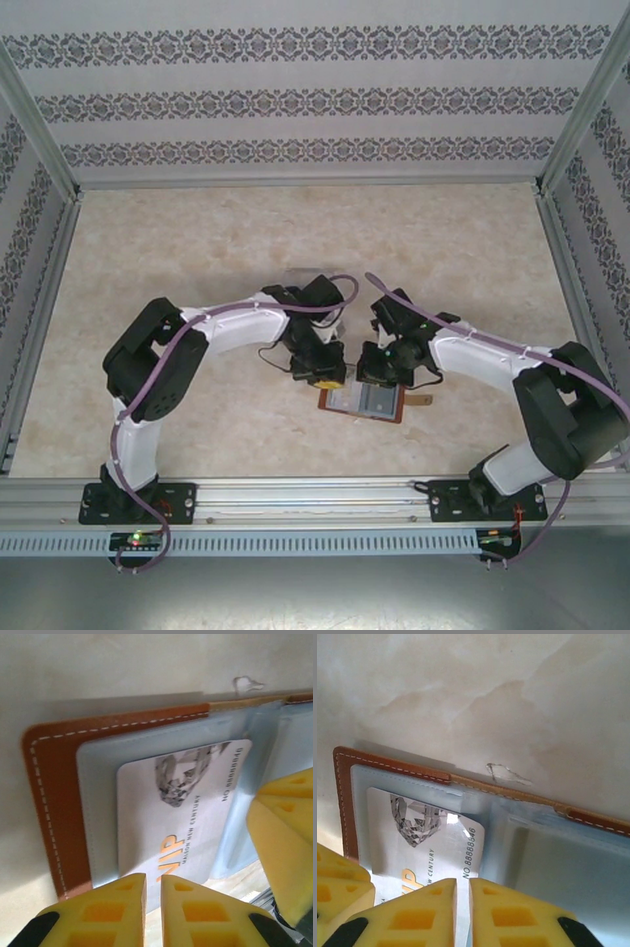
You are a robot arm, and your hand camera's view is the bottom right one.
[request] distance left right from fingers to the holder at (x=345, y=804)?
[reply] left 0.057 m
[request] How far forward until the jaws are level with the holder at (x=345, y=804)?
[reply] 0.041 m
